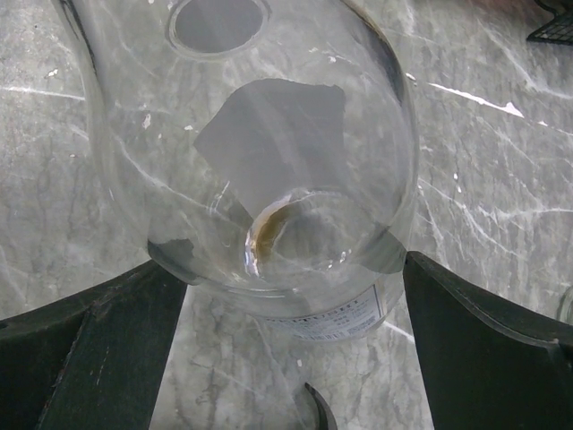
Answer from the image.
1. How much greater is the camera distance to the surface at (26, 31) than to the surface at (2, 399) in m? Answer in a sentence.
It's 0.147 m deeper.
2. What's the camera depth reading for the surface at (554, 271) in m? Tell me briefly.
0.314 m.
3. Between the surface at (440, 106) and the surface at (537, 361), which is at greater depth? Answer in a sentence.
The surface at (440, 106), it's more distant.
